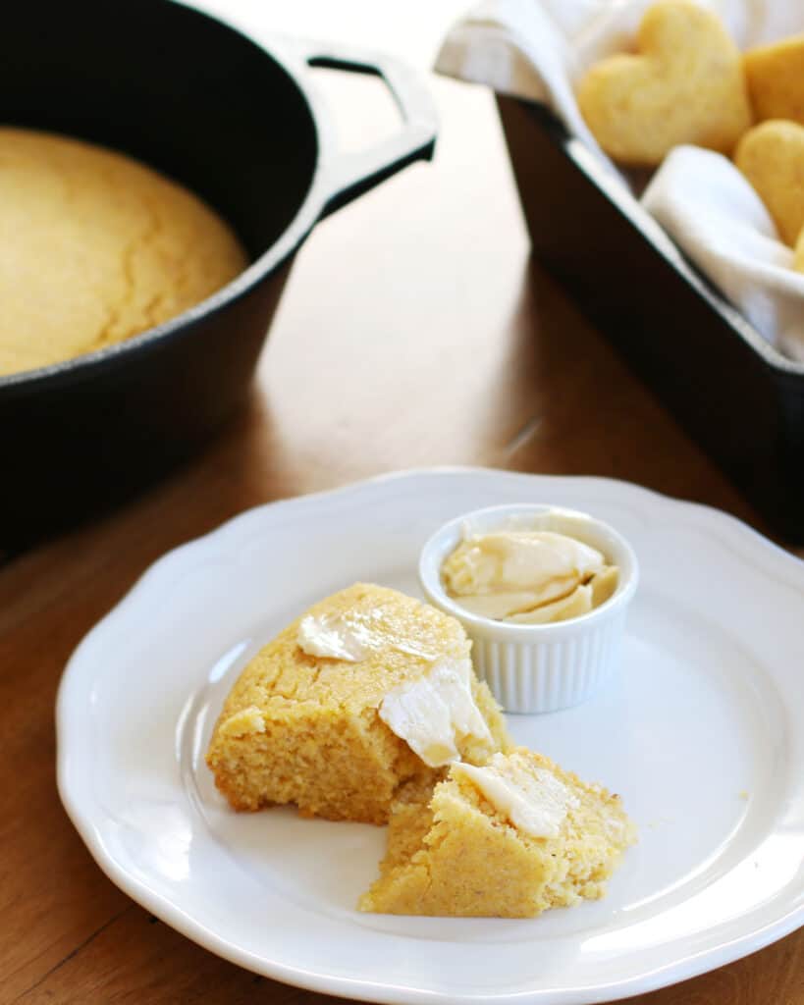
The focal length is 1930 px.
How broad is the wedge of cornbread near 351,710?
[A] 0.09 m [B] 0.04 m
A
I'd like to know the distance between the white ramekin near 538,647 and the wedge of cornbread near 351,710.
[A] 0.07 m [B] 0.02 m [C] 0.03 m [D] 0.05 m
A
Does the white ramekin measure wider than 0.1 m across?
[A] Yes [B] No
B
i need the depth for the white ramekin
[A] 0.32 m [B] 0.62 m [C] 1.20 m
B
